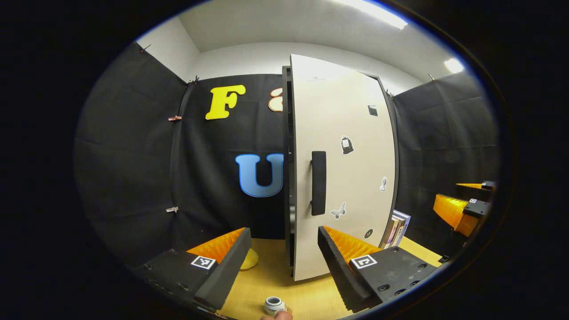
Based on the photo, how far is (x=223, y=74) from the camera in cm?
90.0

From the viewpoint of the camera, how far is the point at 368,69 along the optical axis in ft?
3.313

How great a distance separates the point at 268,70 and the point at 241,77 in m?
0.227

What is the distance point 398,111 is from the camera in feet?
2.957

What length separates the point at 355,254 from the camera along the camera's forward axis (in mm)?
80

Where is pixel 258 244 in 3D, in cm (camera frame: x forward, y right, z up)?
(75.3, -16.1, -60.4)

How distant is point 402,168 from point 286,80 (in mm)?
1153

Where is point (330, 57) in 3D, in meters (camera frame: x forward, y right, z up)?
(0.968, 0.460, 1.153)

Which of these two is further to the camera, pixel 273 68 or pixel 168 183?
pixel 273 68

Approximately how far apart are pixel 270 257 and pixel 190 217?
2.106ft

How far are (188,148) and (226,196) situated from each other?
18.16 inches

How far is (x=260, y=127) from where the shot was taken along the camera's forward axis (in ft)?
2.902

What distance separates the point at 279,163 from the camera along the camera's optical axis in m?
0.871

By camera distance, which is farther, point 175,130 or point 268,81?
point 268,81

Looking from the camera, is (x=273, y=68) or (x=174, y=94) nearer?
(x=174, y=94)

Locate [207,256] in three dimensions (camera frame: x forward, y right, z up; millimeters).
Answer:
(77, -61, -87)

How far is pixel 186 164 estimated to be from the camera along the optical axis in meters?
0.821

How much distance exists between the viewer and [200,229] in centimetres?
81.4

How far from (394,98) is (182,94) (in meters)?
1.893

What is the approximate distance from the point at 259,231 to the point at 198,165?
654 millimetres

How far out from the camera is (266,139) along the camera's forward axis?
0.880 metres
